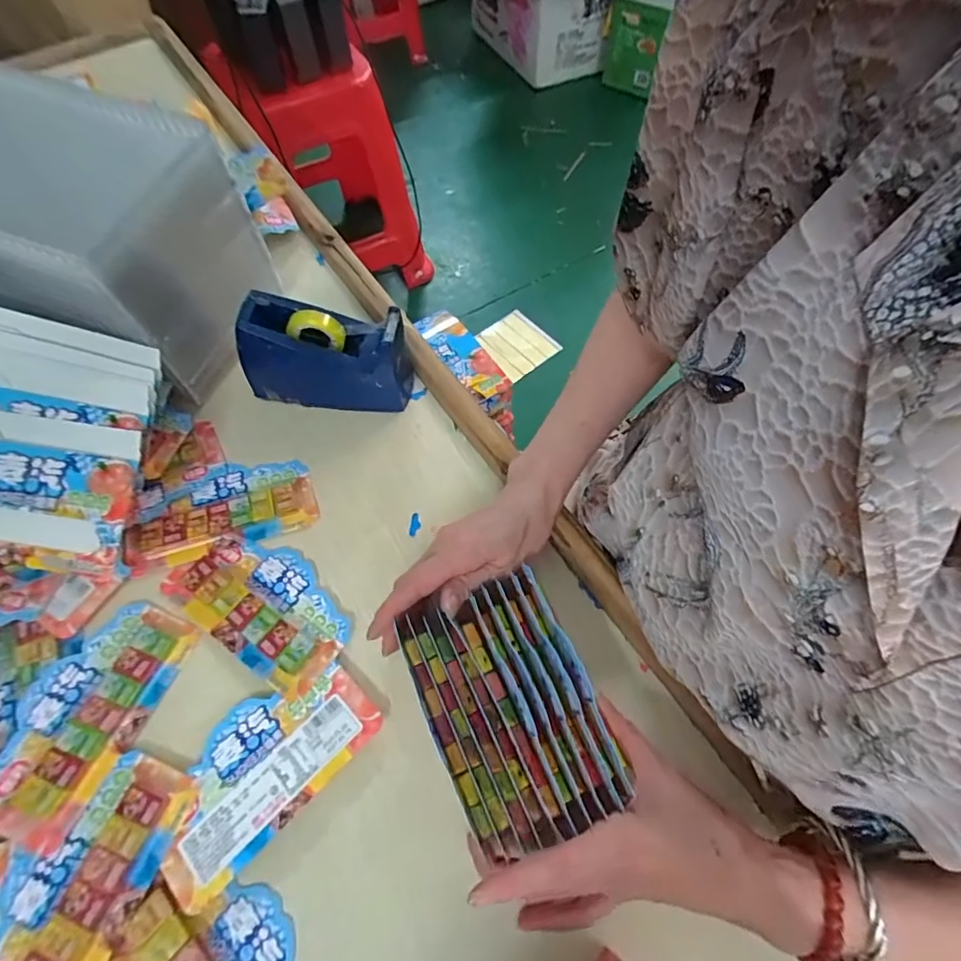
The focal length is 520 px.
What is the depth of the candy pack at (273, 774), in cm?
33.7
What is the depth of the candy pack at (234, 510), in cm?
42.2
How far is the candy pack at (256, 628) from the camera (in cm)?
38.5
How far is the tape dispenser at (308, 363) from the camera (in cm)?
44.8
